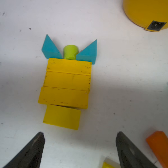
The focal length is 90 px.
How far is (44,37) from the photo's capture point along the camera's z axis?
0.753 ft

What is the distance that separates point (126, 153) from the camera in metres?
0.077

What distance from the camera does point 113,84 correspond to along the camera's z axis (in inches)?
7.79

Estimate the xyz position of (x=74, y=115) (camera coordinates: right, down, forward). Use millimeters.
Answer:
(-17, 50, 161)

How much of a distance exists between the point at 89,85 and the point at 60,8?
0.761 ft

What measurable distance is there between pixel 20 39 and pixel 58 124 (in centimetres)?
21.2

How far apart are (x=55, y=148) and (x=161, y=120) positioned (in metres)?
0.197

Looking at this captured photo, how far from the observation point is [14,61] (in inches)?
8.06

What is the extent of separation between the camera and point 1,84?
0.613 ft

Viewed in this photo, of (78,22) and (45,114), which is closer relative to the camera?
(45,114)

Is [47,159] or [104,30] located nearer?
[47,159]

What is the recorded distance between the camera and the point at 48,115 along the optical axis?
159 millimetres

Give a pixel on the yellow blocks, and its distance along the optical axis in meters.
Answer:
(67,81), 0.180 meters

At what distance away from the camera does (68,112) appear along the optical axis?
0.162m

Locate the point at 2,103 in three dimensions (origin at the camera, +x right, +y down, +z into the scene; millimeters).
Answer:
(-159, 35, 176)

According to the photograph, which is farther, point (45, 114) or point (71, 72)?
point (71, 72)

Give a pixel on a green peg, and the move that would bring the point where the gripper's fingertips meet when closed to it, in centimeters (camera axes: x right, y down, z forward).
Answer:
(70, 51), offset (-2.5, -11.4, 10.3)

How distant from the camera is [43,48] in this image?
0.602ft

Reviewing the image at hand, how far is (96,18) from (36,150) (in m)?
0.291
